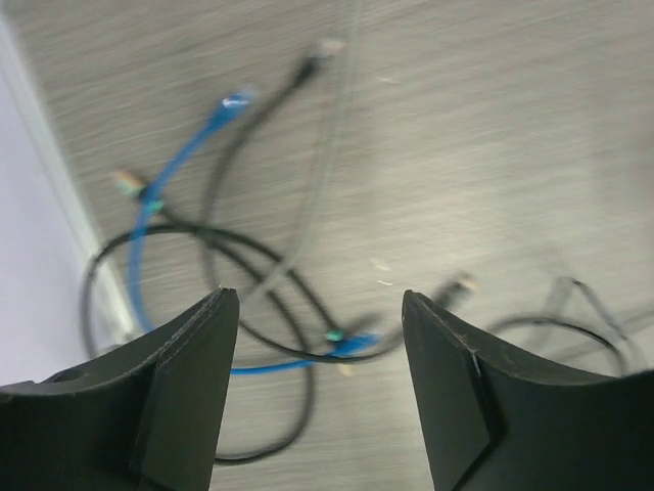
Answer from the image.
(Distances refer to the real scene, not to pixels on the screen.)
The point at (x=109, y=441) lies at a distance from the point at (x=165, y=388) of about 2.0 centimeters.
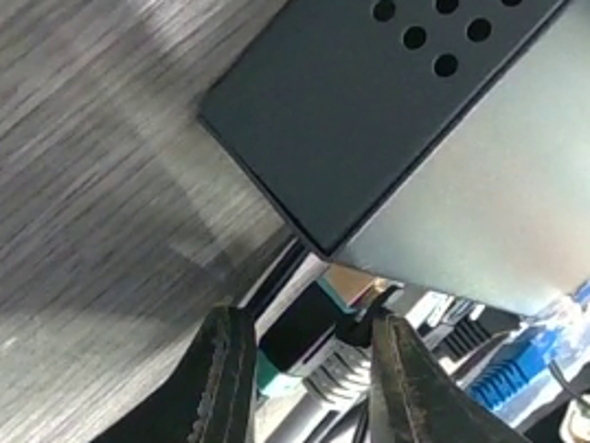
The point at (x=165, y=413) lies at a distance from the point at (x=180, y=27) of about 4.1 centimeters.
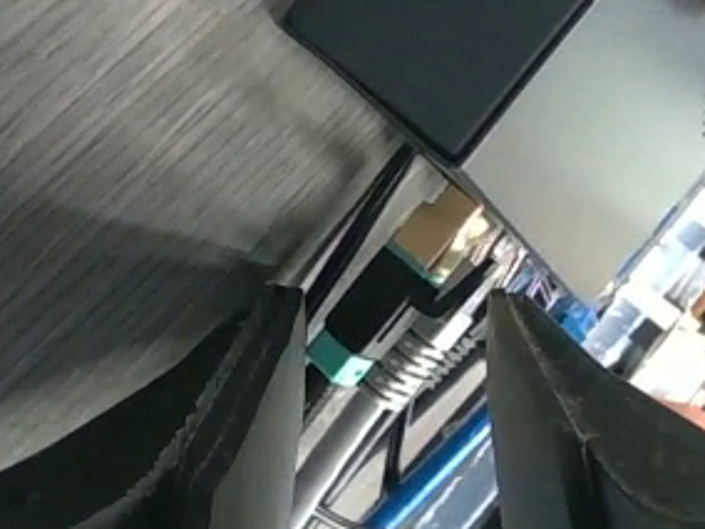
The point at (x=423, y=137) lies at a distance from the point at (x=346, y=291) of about 6.9 centimeters.
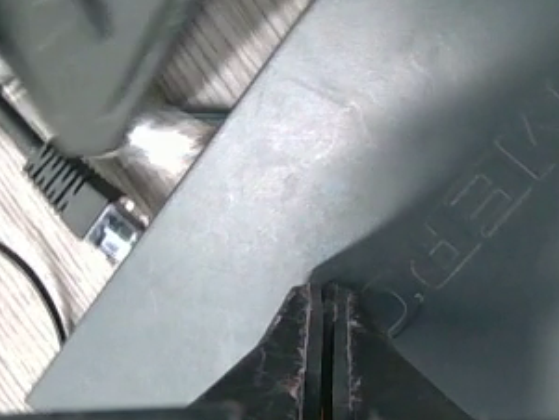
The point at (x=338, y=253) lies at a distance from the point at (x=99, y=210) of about 7.1 centimeters.
